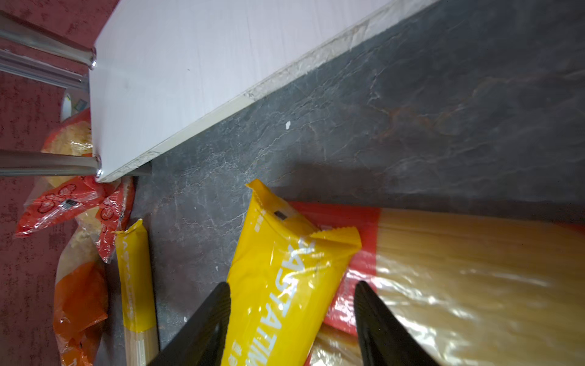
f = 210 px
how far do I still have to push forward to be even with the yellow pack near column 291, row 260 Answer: 34 mm
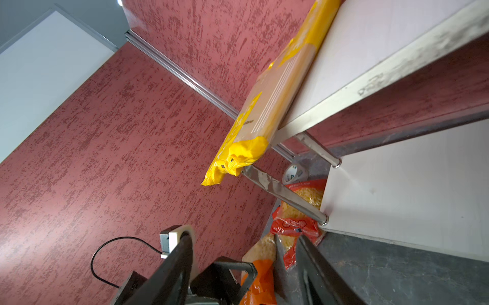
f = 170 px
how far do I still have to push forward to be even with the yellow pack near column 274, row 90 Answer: 153 mm
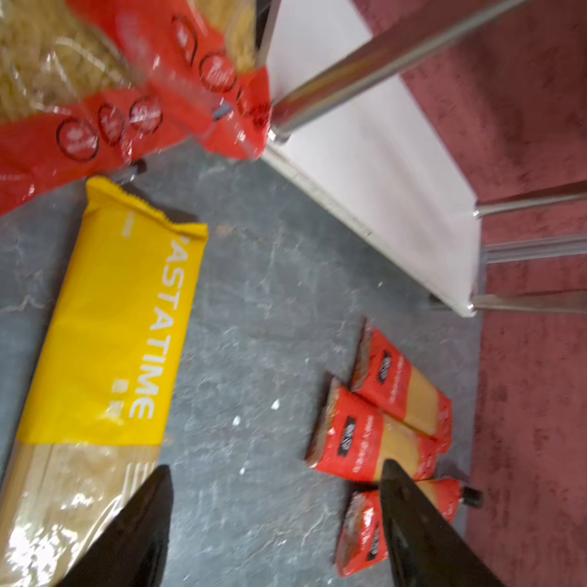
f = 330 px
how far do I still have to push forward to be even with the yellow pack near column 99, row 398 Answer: 93 mm
